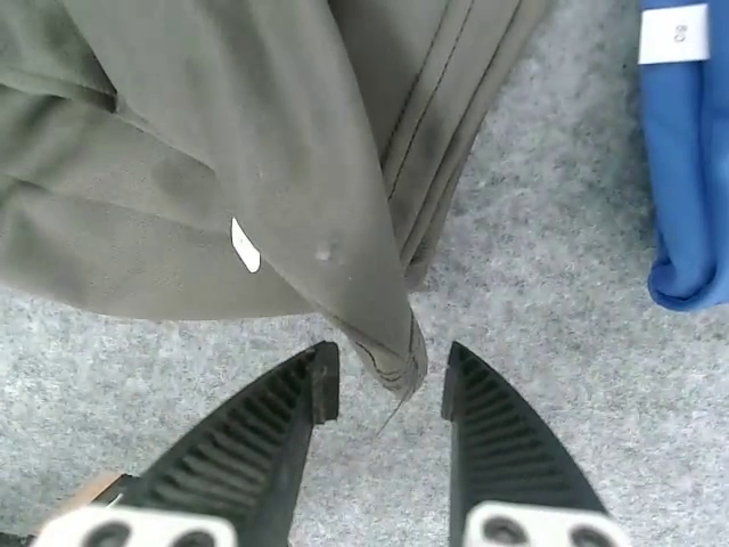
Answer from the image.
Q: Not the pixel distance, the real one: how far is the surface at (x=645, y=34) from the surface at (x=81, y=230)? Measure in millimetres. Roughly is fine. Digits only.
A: 188
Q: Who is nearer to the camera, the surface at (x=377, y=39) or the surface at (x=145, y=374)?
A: surface at (x=377, y=39)
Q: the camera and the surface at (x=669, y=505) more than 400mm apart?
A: No.
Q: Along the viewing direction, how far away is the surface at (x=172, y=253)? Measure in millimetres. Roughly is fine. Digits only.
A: 180
